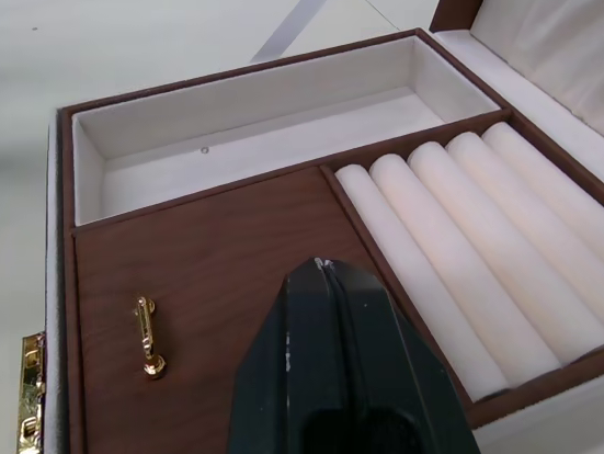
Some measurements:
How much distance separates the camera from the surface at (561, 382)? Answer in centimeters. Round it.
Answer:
10
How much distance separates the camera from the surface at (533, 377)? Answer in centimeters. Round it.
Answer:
10
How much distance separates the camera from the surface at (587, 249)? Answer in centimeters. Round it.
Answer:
12
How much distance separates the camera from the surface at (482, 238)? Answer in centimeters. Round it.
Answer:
12
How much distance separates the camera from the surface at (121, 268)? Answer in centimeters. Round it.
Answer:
11
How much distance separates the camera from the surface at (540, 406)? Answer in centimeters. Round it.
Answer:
12
